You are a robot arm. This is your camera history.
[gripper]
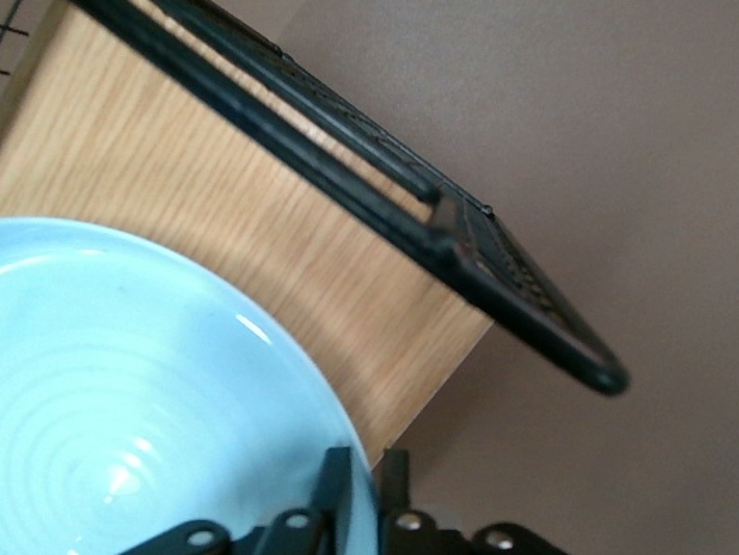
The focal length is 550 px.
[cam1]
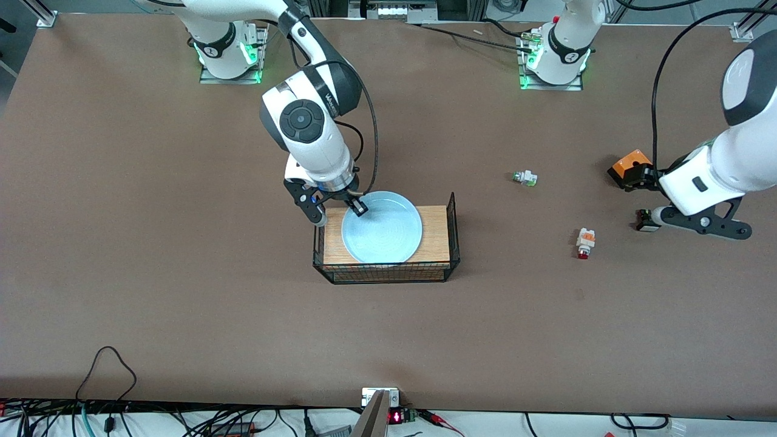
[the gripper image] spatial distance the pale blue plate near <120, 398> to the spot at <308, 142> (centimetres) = 13.6
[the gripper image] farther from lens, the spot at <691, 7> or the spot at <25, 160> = spot at <691, 7>
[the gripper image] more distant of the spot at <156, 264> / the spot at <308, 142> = spot at <156, 264>
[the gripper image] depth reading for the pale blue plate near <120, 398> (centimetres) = 17.3
